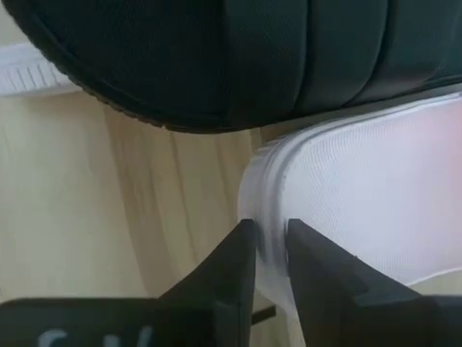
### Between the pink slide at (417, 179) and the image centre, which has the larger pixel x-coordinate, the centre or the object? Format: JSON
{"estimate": "the object"}

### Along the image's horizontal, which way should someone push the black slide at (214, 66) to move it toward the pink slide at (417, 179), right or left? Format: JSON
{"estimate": "right"}

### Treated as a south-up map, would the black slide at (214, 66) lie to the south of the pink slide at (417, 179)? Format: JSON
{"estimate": "yes"}

